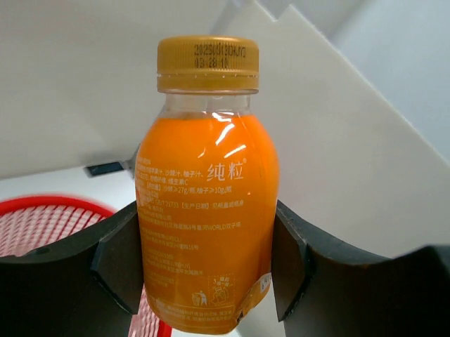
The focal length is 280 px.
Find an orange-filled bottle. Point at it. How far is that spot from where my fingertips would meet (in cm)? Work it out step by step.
Where the fingertips would meet: at (209, 202), depth ~ 14.9 cm
Orange-filled bottle: at (207, 161), depth ~ 9.0 cm
Forward = object depth - fingertip depth = 9.0 - 14.9 = -5.9 cm
Right of the fingertips ~ 0.1 cm
Down from the fingertips ~ -2.0 cm
Distance = sqrt(forward**2 + right**2 + down**2) = sqrt((-5.9)**2 + 0.1**2 + (-2.0)**2) = 6.2 cm
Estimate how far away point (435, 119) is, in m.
0.625
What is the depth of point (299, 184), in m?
0.567
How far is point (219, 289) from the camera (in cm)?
10.1
